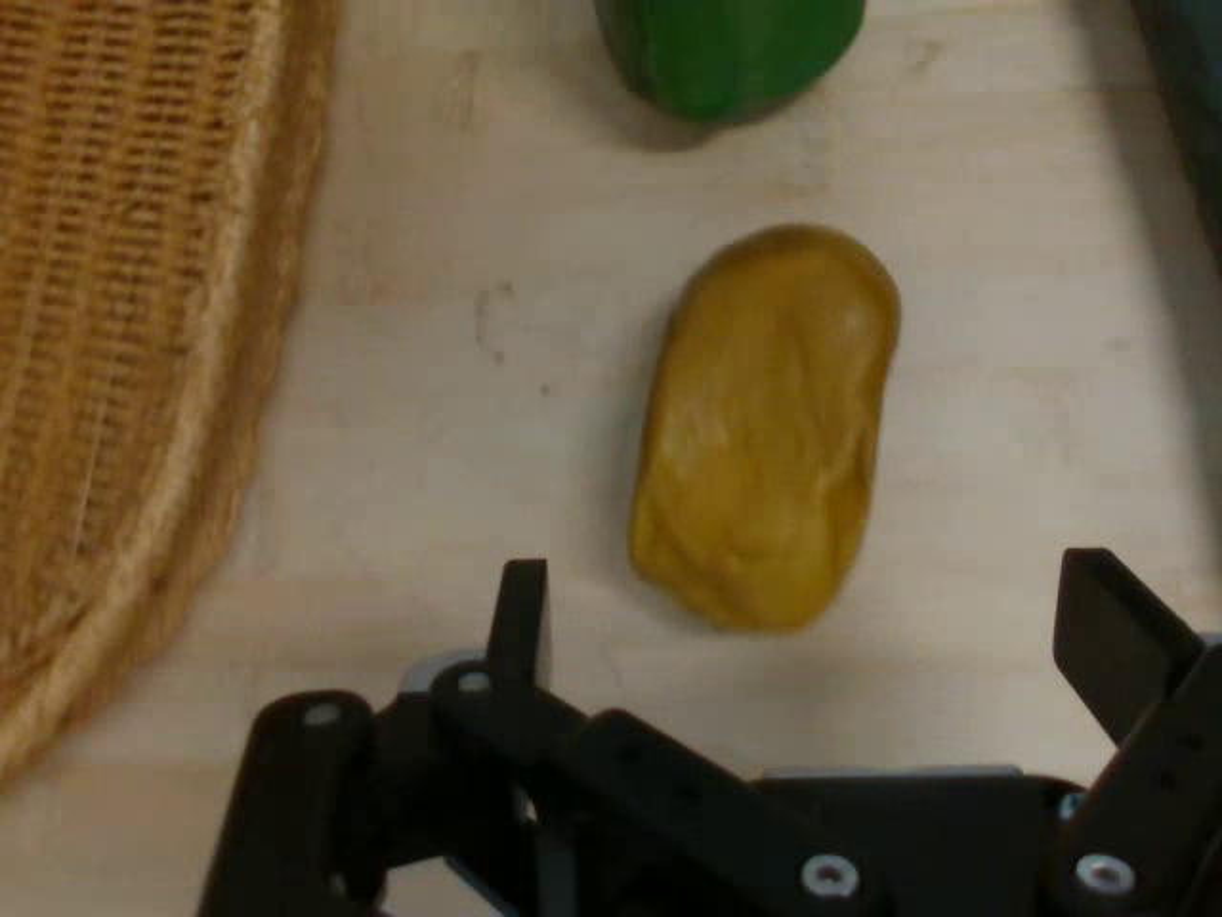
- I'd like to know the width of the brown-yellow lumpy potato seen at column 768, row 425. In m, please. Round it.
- 0.05 metres
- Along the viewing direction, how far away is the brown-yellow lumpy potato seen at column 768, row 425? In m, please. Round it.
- 0.26 metres
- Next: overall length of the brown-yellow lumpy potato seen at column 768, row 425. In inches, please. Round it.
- 4 inches
